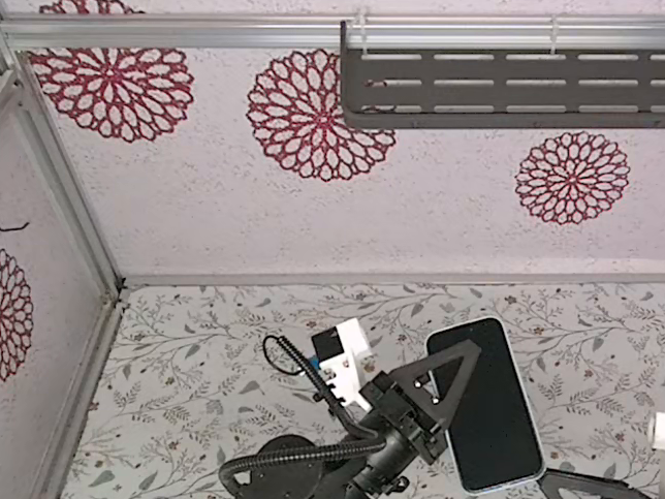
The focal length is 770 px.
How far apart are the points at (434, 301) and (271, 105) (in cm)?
37.7
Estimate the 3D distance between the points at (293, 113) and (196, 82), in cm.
12.9
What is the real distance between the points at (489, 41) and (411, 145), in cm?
20.9
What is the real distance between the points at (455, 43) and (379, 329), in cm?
42.9
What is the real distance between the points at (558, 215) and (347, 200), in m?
0.33
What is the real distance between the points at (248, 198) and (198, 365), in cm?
25.9
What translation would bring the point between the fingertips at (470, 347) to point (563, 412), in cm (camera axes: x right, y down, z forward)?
14.6, 8.9, 40.5
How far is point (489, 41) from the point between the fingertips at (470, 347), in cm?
45.5
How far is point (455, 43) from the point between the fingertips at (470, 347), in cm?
45.8
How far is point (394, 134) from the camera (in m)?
1.08
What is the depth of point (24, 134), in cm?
102.5
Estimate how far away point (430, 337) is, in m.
0.68
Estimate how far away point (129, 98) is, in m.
1.02
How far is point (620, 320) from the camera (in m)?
1.19
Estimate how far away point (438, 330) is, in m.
1.18
